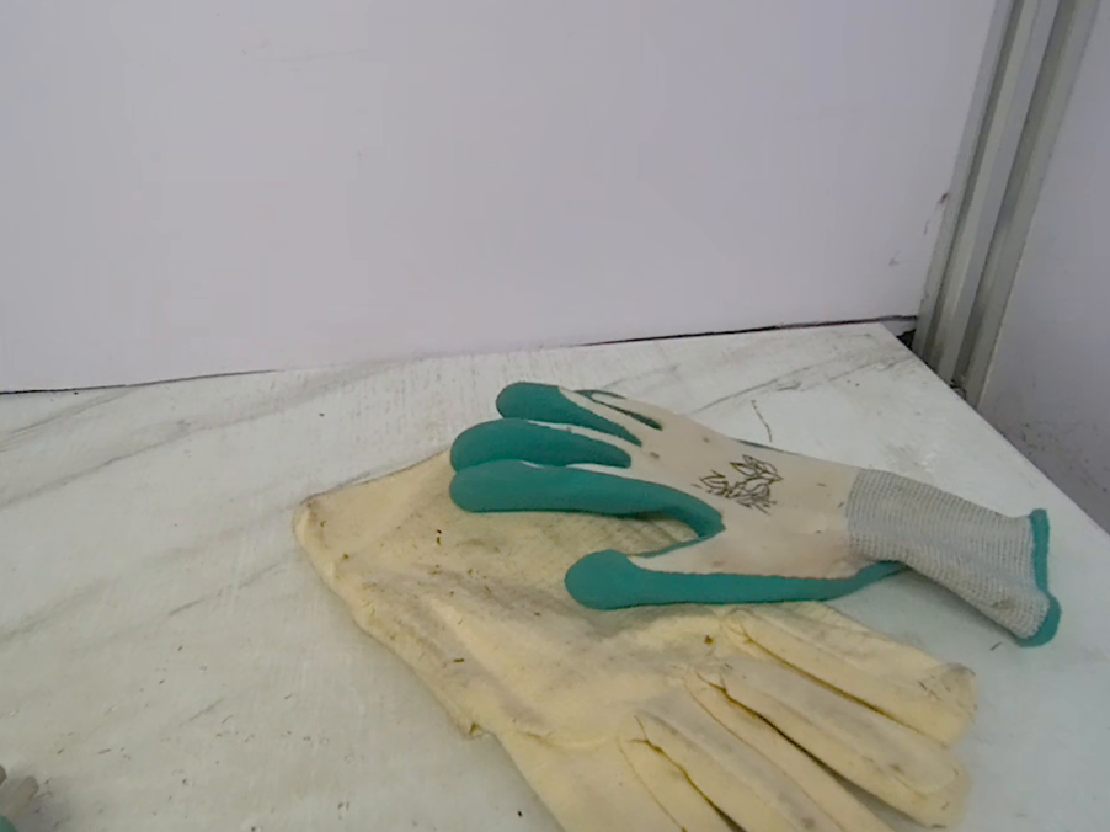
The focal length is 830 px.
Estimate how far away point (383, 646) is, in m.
0.306
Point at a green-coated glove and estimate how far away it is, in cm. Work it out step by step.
Pixel: (810, 528)
Edges: (452, 459), (1057, 624)
Size in pixels = √((1057 − 452)² + (624 − 459)²) = 627 px
True size ≈ 23.3 cm
Distance = focal length × true size ÷ size in pixels = 830 × 23.3 ÷ 627 = 30.8 cm
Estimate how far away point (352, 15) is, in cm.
39.2
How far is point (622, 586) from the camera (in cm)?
29.5
